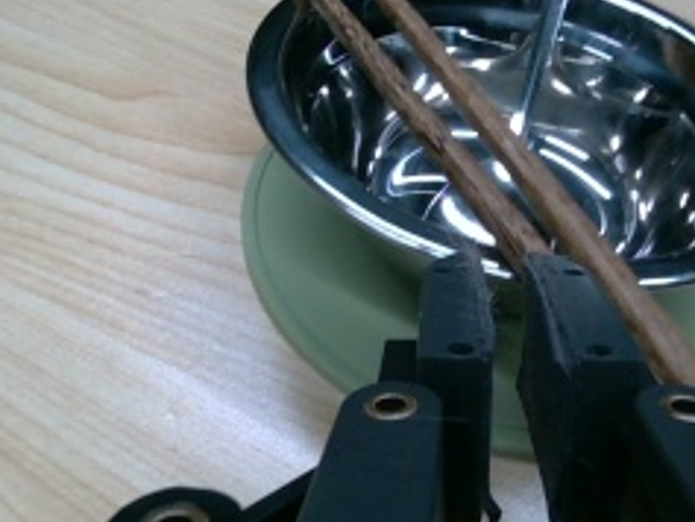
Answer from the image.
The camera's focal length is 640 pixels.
As for point <33, 57> and point <13, 274>, the farther away is point <33, 57>.
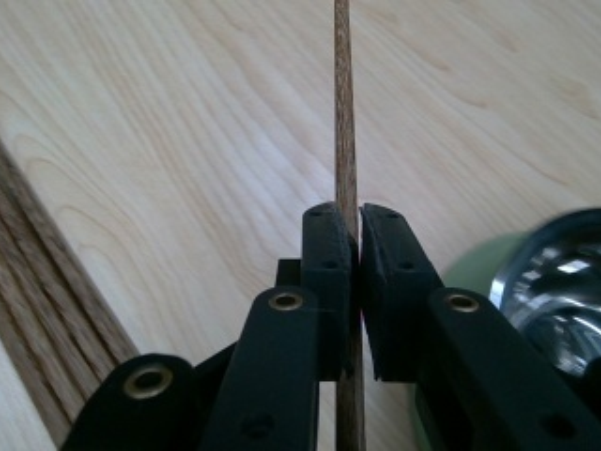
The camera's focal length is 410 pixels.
As for point <571, 239> and point <438, 115>, the farther away is point <438, 115>.
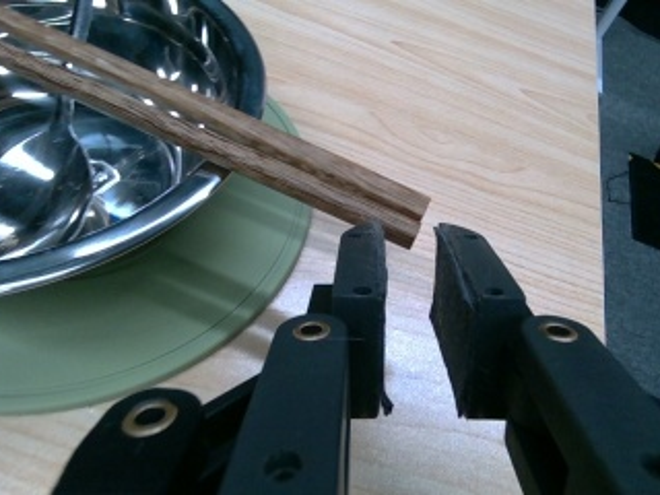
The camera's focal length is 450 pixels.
As for point <632, 122> and point <17, 324>, the farther away is point <632, 122>.
